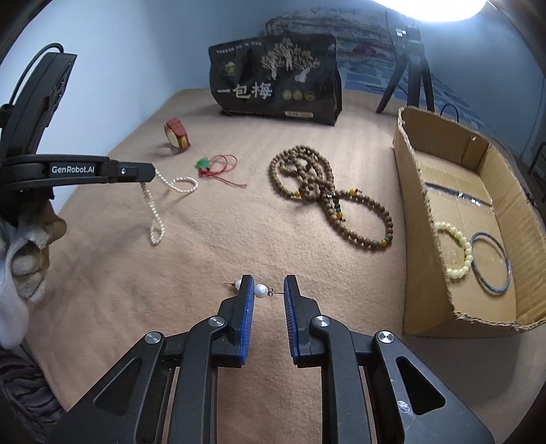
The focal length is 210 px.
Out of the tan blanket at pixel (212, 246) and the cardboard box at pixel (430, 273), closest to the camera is the cardboard box.
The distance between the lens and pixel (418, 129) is 0.208 m.
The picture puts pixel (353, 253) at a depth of 0.161 m.
